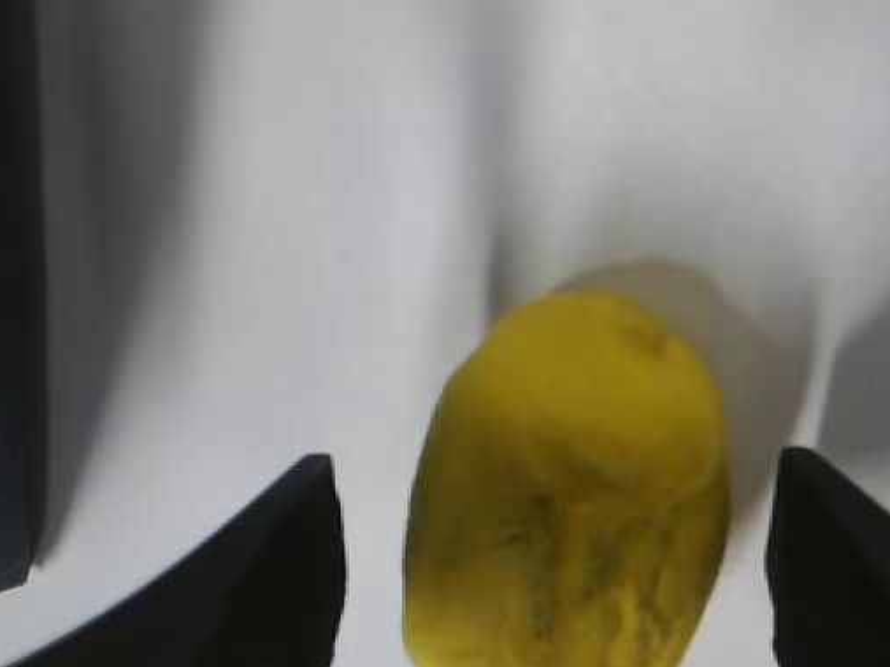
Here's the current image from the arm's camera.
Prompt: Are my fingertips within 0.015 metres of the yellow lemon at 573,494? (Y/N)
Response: N

